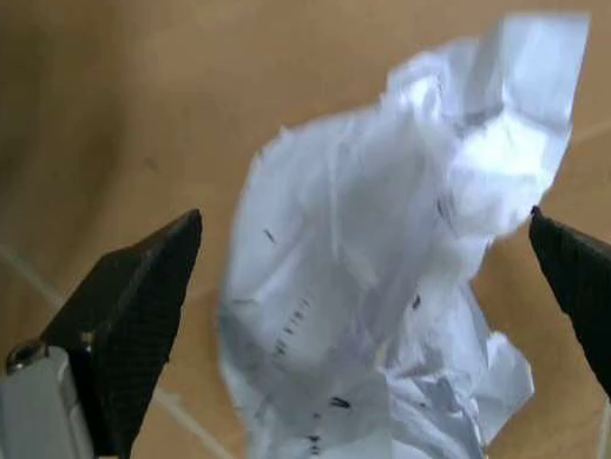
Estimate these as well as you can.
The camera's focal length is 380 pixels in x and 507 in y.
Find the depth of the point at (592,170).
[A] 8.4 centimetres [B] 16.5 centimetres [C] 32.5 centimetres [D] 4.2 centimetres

B

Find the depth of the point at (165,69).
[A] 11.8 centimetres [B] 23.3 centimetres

B

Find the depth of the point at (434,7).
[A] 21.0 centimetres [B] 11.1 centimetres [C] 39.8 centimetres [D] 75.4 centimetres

A

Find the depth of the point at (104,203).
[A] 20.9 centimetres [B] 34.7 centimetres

A

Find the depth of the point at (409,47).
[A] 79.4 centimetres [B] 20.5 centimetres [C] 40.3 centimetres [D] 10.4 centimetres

B

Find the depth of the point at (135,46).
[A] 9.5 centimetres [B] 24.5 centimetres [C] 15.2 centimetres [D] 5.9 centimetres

B

